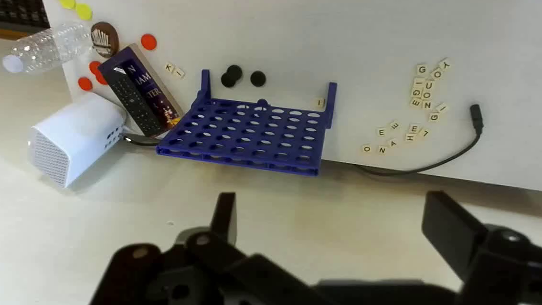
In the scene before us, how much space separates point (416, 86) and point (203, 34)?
42.7 cm

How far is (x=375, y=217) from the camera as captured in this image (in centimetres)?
70.9

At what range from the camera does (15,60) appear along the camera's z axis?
57.3 centimetres

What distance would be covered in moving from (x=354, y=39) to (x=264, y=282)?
63.7cm

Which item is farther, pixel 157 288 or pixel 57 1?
pixel 57 1

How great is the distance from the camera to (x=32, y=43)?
1.971 ft

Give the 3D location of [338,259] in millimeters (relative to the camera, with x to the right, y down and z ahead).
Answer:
(119, 189, 615)

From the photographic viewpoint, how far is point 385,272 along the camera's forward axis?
0.600m

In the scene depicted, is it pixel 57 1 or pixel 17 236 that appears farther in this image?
pixel 57 1

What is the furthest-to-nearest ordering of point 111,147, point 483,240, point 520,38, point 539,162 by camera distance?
point 111,147, point 539,162, point 520,38, point 483,240

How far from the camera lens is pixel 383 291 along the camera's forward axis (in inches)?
3.67

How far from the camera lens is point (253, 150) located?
1.851ft

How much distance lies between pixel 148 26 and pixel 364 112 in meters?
0.473

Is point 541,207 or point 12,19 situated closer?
point 541,207

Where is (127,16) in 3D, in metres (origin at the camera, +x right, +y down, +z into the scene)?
(-0.289, -0.274, 0.711)

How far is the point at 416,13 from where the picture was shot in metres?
0.614

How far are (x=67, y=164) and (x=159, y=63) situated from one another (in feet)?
0.912

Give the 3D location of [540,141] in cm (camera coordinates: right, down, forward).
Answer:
(52.3, -2.1, 69.0)

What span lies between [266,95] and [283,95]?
38 mm

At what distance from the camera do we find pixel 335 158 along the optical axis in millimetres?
802

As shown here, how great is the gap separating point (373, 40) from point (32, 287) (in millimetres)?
707

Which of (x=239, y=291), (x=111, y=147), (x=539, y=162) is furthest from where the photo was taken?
(x=111, y=147)

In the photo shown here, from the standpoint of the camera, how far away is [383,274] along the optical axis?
597mm
